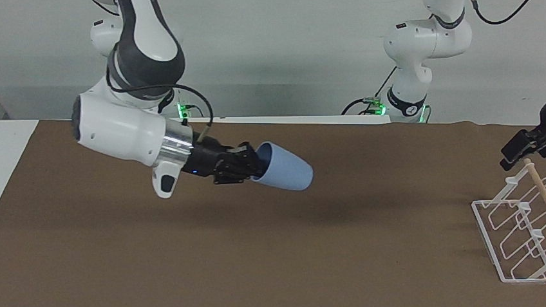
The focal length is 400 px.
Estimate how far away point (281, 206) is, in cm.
106.1
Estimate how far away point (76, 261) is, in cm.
95.4
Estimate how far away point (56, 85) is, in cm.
184.4
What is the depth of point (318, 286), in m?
0.932
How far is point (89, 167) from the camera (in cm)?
112.8
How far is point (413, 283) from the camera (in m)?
0.940
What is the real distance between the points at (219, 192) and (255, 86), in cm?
97.1
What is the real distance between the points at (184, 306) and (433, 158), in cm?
80.9
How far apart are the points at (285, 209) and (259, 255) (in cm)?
15.2
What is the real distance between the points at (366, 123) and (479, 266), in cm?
53.4
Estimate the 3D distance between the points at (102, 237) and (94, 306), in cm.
17.7
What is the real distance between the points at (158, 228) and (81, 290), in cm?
22.5
